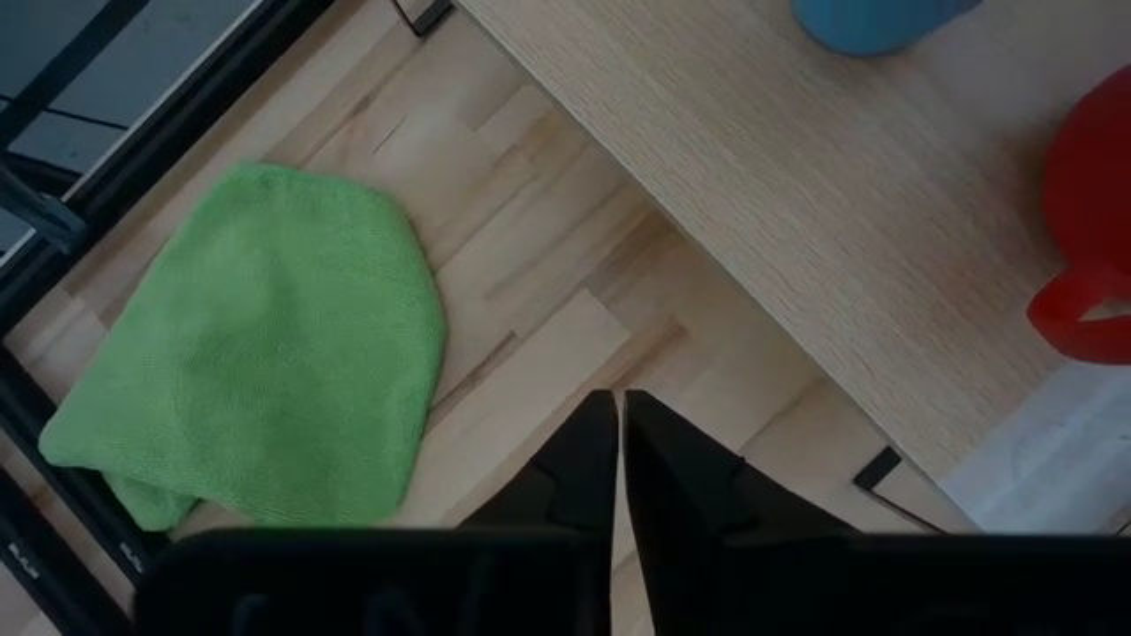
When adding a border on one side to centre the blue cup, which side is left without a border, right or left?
Left
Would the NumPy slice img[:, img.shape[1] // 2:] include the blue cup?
Yes
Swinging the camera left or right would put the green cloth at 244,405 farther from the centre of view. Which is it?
Right
